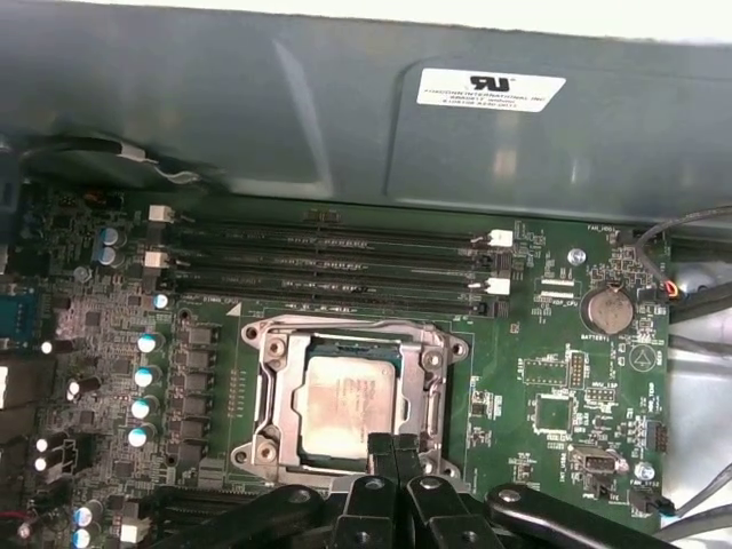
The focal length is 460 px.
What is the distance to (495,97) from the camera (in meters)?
0.104

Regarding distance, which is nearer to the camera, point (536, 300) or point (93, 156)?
point (93, 156)

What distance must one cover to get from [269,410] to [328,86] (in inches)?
5.66

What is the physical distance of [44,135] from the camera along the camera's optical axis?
0.503 ft

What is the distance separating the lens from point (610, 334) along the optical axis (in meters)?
0.206

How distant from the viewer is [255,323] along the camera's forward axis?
0.680 feet

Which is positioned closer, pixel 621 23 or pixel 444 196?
pixel 621 23

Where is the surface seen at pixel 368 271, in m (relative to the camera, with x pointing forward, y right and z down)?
(0.207, 0.003, -0.004)

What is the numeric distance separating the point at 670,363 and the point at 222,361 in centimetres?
21.5

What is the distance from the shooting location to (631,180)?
155 mm

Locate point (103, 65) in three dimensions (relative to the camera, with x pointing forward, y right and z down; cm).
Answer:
(10.7, -6.2, -5.1)

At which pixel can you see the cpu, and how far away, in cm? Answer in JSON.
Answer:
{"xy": [344, 397], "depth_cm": 19.8}

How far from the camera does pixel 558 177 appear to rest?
0.522 ft

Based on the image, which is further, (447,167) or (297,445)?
(297,445)

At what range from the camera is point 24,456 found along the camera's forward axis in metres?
0.203

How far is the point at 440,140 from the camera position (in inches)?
5.21

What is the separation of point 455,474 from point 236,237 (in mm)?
146

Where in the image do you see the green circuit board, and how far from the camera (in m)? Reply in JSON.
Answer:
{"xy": [549, 402], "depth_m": 0.205}

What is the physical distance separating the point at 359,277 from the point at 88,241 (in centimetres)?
12.8
